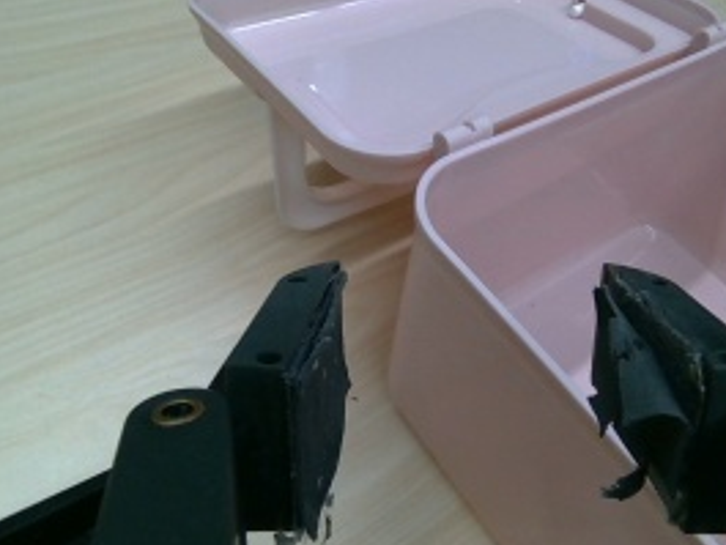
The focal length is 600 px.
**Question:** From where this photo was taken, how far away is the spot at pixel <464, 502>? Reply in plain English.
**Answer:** The camera sees the spot at pixel <464, 502> at a depth of 24.8 cm.

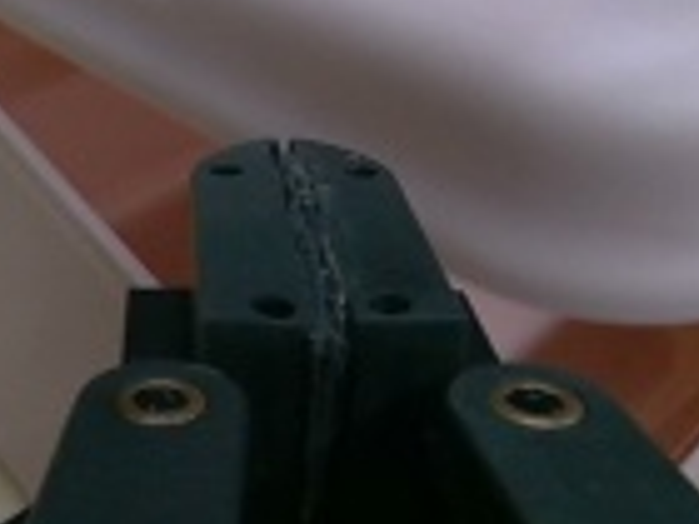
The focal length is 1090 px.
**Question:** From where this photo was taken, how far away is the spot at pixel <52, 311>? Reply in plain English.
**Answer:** The camera sees the spot at pixel <52, 311> at a depth of 20.1 cm.

